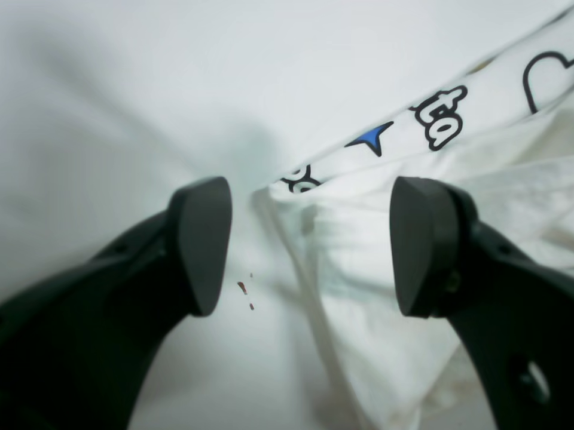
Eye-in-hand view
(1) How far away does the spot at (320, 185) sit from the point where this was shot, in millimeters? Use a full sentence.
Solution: The distance between the lens and the spot at (320, 185) is 210 mm.
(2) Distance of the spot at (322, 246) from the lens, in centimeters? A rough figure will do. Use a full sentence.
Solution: From where the picture was taken, the spot at (322, 246) is about 21 cm away.
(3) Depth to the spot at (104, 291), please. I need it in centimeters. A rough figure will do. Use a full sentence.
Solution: The distance from the camera to the spot at (104, 291) is 7 cm.
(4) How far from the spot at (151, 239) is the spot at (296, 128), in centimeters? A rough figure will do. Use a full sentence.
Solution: The distance separating the spot at (296, 128) and the spot at (151, 239) is roughly 15 cm.
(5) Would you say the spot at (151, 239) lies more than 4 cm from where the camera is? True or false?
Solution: True
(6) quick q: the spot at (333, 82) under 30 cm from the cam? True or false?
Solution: True
